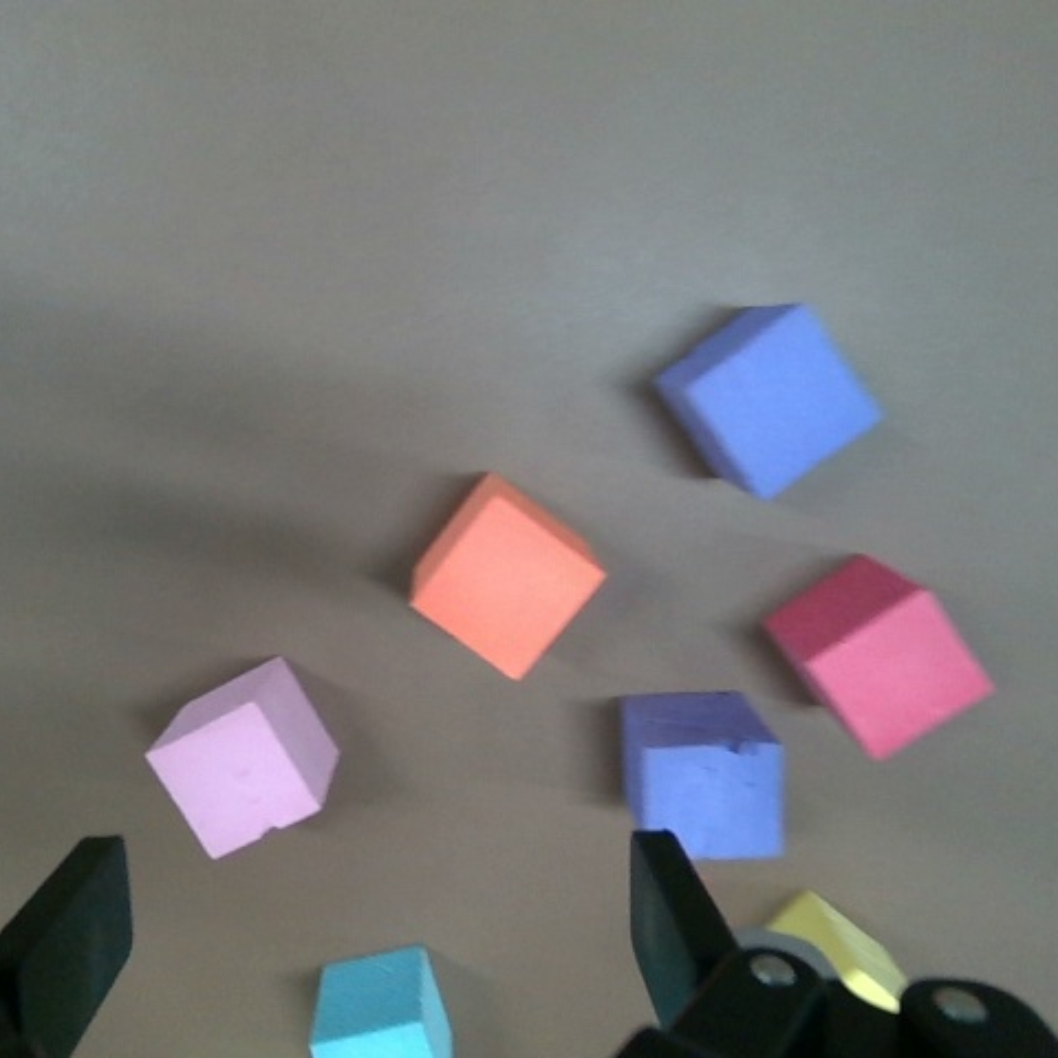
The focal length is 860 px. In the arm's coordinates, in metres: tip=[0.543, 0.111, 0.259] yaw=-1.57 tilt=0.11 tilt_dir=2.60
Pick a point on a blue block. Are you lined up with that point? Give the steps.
Blue block: pixel (768, 397)
Going straight down, the gripper lands at: (433, 570)
Offset right in the picture ≈ 0.139 m
Offset up in the picture ≈ 0.072 m
Picture right, in the arm's axes = (cos(yaw), sin(yaw)) = (cos(-1.57), sin(-1.57)) = (0.001, -1.000)
Picture up, in the arm's axes = (-sin(yaw), cos(yaw)) = (1.000, 0.001)
Move = offset right × picture right + offset up × picture up = 0.139 × (0.001, -1.000) + 0.072 × (1.000, 0.001) = (0.072, -0.139) m
Target = tip + move = (0.543, 0.111) + (0.072, -0.139) = (0.615, -0.028) m
Distance to move = √(0.072² + (-0.139)²) = 0.157 m
Lined up (within 0.02 m)? 0.157 ≥ 0.02, so no
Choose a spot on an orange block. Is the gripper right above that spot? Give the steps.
Orange block: pixel (503, 578)
Going straight down, the gripper lands at: (433, 570)
Offset right in the picture ≈ 0.030 m
Offset up in the picture ≈ -0.004 m
Picture right, in the arm's axes = (cos(yaw), sin(yaw)) = (cos(-1.57), sin(-1.57)) = (0.001, -1.000)
Picture up, in the arm's axes = (-sin(yaw), cos(yaw)) = (1.000, 0.001)
Move = offset right × picture right + offset up × picture up = 0.030 × (0.001, -1.000) + (-0.004) × (1.000, 0.001) = (-0.004, -0.030) m
Target = tip + move = (0.543, 0.111) + (-0.004, -0.030) = (0.539, 0.081) m
Distance to move = √((-0.004)² + (-0.030)²) = 0.030 m
Lined up (within 0.02 m)? 0.030 ≥ 0.02, so no
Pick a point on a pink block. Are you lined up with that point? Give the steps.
Pink block: pixel (869, 638)
Going straight down, the gripper lands at: (433, 570)
Offset right in the picture ≈ 0.191 m
Offset up in the picture ≈ -0.033 m
Picture right, in the arm's axes = (cos(yaw), sin(yaw)) = (cos(-1.57), sin(-1.57)) = (0.001, -1.000)
Picture up, in the arm's axes = (-sin(yaw), cos(yaw)) = (1.000, 0.001)
Move = offset right × picture right + offset up × picture up = 0.191 × (0.001, -1.000) + (-0.033) × (1.000, 0.001) = (-0.033, -0.191) m
Target = tip + move = (0.543, 0.111) + (-0.033, -0.191) = (0.510, -0.080) m
Distance to move = √((-0.033)² + (-0.191)²) = 0.194 m
Lined up (within 0.02 m)? 0.194 ≥ 0.02, so no
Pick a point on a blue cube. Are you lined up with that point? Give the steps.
Blue cube: pixel (380, 1008)
Going straight down, the gripper lands at: (433, 570)
Offset right in the picture ≈ -0.032 m
Offset up in the picture ≈ -0.240 m
Picture right, in the arm's axes = (cos(yaw), sin(yaw)) = (cos(-1.57), sin(-1.57)) = (0.001, -1.000)
Picture up, in the arm's axes = (-sin(yaw), cos(yaw)) = (1.000, 0.001)
Move = offset right × picture right + offset up × picture up = -0.032 × (0.001, -1.000) + (-0.240) × (1.000, 0.001) = (-0.240, 0.032) m
Target = tip + move = (0.543, 0.111) + (-0.240, 0.032) = (0.303, 0.143) m
Distance to move = √((-0.240)² + 0.032²) = 0.242 m
Lined up (within 0.02 m)? 0.242 ≥ 0.02, so no
